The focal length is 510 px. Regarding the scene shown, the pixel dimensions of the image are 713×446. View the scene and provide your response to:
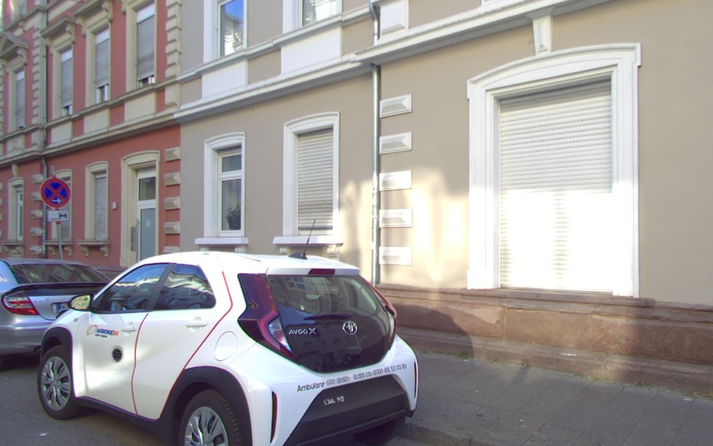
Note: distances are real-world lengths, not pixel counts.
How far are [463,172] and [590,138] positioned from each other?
155cm

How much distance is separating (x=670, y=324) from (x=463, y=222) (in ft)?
8.43

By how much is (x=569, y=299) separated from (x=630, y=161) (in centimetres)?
160

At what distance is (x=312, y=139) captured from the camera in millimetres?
9076

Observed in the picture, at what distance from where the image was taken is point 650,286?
210 inches

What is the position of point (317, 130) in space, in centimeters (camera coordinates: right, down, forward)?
(-67, -155, 890)

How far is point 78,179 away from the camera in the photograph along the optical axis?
47.9 feet

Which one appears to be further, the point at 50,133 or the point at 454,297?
the point at 50,133

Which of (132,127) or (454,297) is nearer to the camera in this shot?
(454,297)

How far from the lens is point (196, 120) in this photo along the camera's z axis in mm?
11010

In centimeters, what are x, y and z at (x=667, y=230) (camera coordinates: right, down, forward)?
(322, 8, 531)

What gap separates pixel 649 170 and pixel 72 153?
14681mm

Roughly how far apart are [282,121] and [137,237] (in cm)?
581

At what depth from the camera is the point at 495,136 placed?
665cm

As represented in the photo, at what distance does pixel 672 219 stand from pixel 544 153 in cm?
167

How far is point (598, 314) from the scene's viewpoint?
5.58m

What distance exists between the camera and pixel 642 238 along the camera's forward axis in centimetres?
544

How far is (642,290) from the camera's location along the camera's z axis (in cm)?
542

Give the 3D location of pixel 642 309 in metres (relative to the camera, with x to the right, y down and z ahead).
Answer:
(2.99, 0.88, 5.36)

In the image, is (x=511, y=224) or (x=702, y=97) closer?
(x=702, y=97)

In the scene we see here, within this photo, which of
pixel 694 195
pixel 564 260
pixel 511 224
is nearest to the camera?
pixel 694 195

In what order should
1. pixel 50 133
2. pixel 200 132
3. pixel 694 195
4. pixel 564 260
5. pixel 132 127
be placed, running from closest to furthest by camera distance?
1. pixel 694 195
2. pixel 564 260
3. pixel 200 132
4. pixel 132 127
5. pixel 50 133

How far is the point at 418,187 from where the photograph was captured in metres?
7.21
